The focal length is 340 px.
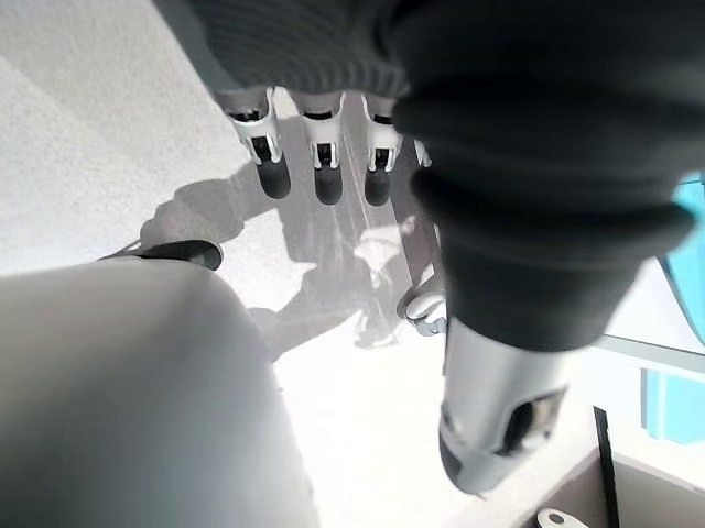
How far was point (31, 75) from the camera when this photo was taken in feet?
1.494

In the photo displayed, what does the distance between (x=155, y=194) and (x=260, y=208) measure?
16.4 cm

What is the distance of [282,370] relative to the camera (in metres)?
0.641

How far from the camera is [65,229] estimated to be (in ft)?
1.623

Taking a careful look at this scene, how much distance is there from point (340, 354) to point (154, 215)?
0.416 m

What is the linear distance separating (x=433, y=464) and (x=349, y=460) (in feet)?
0.733

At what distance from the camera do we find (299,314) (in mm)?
648

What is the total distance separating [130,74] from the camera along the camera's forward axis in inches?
20.19

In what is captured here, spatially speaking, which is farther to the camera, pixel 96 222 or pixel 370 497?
pixel 370 497

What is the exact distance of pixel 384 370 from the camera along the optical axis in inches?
28.56

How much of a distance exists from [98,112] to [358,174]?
42.8cm

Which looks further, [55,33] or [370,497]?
[370,497]

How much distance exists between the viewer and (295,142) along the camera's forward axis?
0.621m

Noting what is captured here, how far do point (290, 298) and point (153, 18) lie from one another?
1.584 feet

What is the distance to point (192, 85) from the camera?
547mm

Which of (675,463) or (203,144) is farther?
(675,463)

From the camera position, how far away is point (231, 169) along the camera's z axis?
587mm

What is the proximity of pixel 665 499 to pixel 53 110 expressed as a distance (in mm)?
1728

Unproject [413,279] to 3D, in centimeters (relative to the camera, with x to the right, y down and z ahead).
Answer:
(14.9, -2.2, 73.8)

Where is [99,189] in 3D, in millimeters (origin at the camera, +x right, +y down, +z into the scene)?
(-370, -150, 509)

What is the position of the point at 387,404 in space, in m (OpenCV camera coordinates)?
(0.089, 0.250, 0.731)
